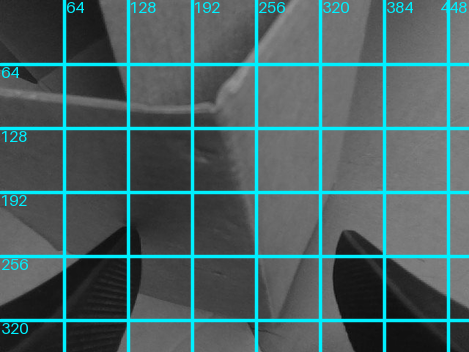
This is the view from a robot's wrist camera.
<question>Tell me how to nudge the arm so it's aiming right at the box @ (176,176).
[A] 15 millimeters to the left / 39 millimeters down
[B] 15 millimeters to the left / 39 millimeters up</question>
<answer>[B] 15 millimeters to the left / 39 millimeters up</answer>
